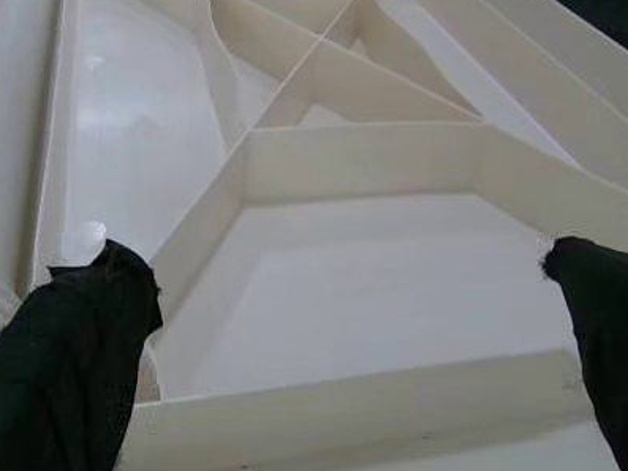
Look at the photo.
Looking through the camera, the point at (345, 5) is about 348 mm away.
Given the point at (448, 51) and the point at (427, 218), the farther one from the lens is the point at (448, 51).
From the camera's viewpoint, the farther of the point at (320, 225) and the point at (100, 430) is the point at (320, 225).
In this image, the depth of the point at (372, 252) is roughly 222 mm.
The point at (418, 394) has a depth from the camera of 155 mm.
